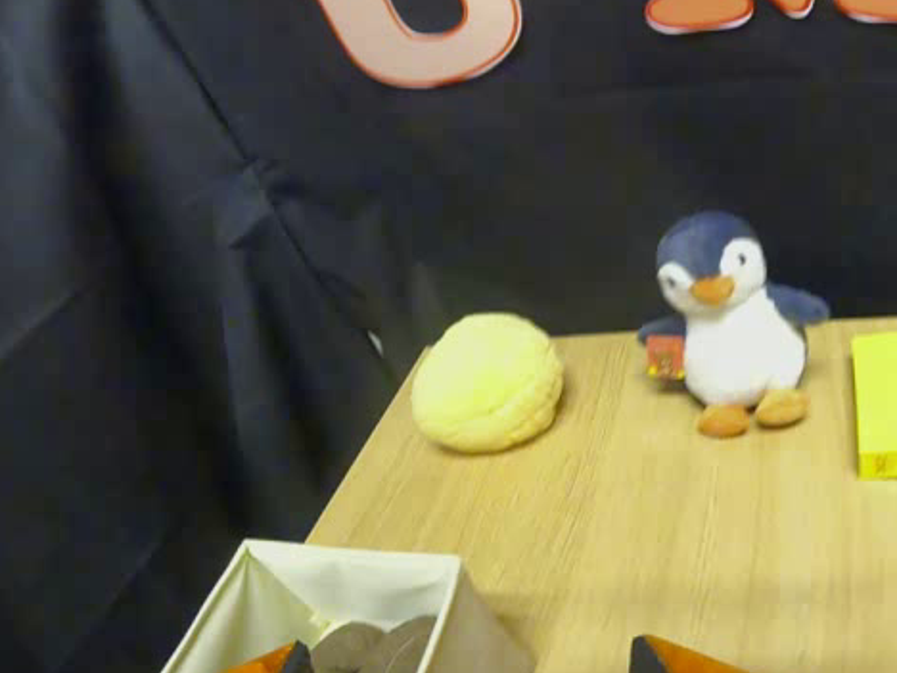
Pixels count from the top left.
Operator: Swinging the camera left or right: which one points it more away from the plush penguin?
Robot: Left.
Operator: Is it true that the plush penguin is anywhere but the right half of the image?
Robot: No.
